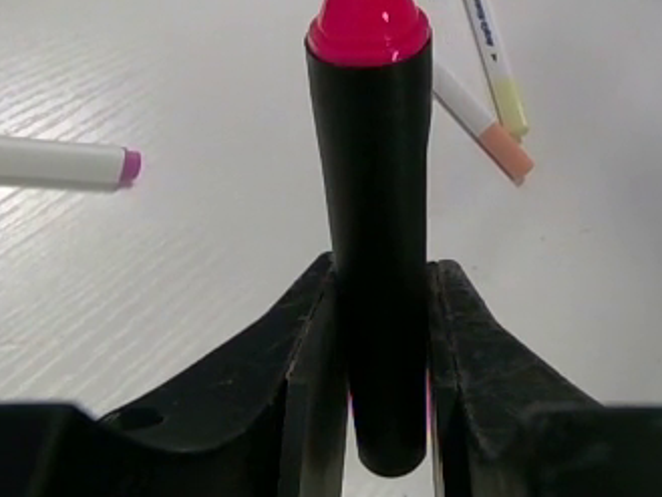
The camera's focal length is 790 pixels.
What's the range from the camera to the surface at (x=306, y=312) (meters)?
0.11
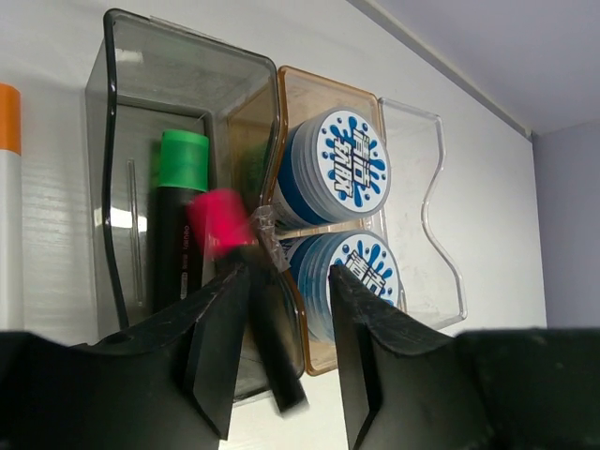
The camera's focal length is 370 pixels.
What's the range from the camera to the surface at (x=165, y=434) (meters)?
0.07
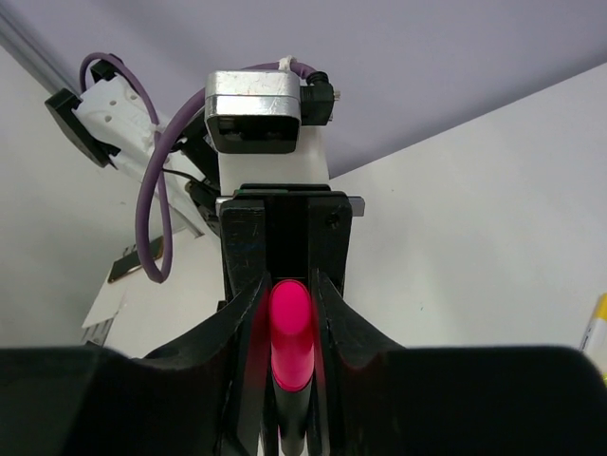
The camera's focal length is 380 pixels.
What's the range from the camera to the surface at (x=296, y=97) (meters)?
0.17
